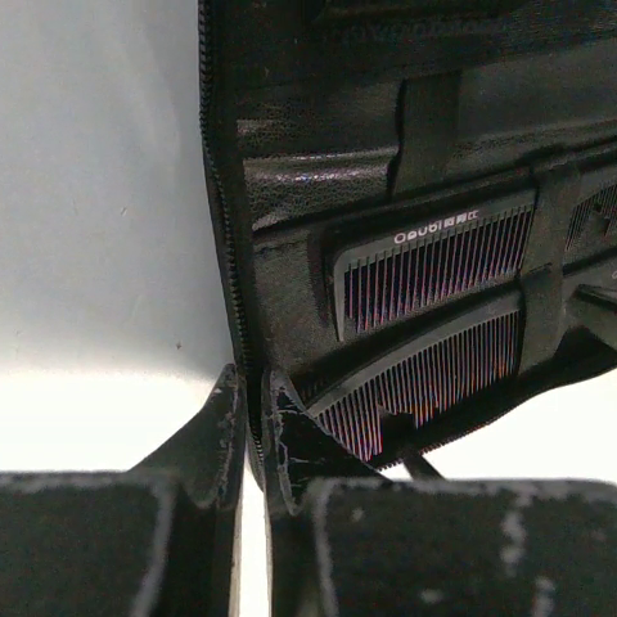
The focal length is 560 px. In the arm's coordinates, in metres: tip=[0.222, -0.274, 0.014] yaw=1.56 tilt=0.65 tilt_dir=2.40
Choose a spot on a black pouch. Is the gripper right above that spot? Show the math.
Black pouch: pixel (477, 154)
Going straight down, the gripper lands at: (247, 370)
Error right in the picture ≈ 0.063 m
Error up in the picture ≈ 0.056 m
Picture right, in the arm's axes = (cos(yaw), sin(yaw)) = (cos(1.56), sin(1.56)) = (0.011, 1.000)
Picture up, in the arm's axes = (-sin(yaw), cos(yaw)) = (-1.000, 0.011)
Move = error right · picture right + error up · picture up = 0.063 · (0.011, 1.000) + 0.056 · (-1.000, 0.011) = (-0.055, 0.064) m
Goal = tip + move = (0.222, -0.274) + (-0.055, 0.064) = (0.167, -0.210) m
Length of the move = √((-0.055)² + 0.064²) = 0.084 m
Lined up (within 0.02 m)? 0.084 ≥ 0.02, so no
